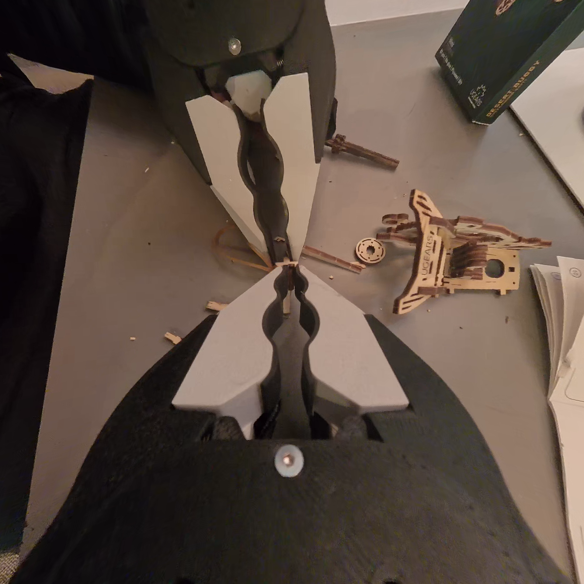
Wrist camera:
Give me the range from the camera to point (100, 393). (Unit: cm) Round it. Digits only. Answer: 15
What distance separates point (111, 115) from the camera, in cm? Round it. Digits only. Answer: 24
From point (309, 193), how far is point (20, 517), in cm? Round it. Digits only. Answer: 30
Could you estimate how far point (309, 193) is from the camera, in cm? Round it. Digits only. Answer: 15
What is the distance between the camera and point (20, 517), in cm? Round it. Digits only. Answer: 17
